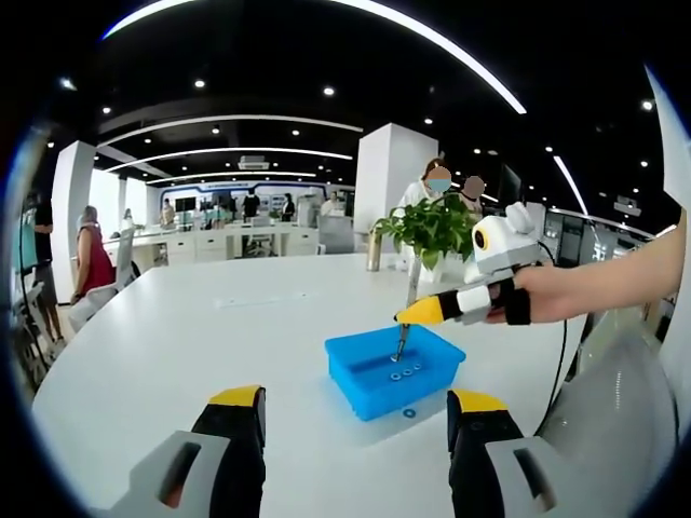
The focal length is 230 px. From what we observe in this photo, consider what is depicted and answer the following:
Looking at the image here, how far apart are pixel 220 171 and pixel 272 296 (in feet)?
18.531

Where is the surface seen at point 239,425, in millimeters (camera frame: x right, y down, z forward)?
(-45, 54, 63)

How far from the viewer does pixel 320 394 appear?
0.276m

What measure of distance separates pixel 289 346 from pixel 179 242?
8.429ft

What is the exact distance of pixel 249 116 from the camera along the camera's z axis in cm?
253.7

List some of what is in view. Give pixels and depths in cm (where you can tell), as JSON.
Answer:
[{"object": "washers", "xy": [407, 372]}, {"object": "table", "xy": [217, 336], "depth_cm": 37.4}, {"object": "blue container", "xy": [373, 400], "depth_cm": 22.2}]

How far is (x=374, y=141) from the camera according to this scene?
121.61 inches

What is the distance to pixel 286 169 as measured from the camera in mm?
4628

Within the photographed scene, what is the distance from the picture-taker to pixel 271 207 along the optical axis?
15.463ft

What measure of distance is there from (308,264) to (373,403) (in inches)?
31.74

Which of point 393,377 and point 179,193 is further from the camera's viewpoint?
point 179,193

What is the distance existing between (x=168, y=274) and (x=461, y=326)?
105.6cm

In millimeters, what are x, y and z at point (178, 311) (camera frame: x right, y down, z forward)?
(-458, 82, 437)

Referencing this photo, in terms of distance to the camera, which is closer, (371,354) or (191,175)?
(371,354)

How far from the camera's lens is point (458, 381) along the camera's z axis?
1.011 ft

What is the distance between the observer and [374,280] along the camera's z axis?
32.13 inches

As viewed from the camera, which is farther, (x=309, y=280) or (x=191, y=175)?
(x=191, y=175)

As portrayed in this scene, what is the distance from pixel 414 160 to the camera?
2981 millimetres
